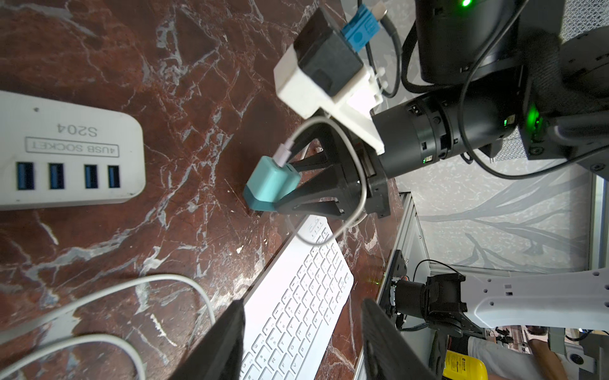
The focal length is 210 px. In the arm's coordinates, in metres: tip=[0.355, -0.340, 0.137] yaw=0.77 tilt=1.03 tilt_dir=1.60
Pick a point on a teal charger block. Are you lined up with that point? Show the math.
Teal charger block: at (273, 181)
Where the gripper would land if it went straight down: (193, 279)
Gap right in the image ~ 0.046 m
Gap up in the image ~ 0.078 m
Image right, in the arm's axes = (cos(yaw), sin(yaw)) = (cos(0.77), sin(0.77)) = (0.718, 0.696)
Image up, in the arm's axes = (-sin(yaw), cos(yaw)) = (-0.696, 0.718)
Move = gap right * image right + gap up * image up = 0.046 * (0.718, 0.696) + 0.078 * (-0.696, 0.718) = (-0.021, 0.088) m
Target = tip + move = (0.355, -0.340) + (-0.021, 0.088) = (0.334, -0.252) m
Distance to move = sqrt((-0.021)**2 + 0.088**2) = 0.090 m
Lined up (within 0.02 m)? 0.090 >= 0.02, so no
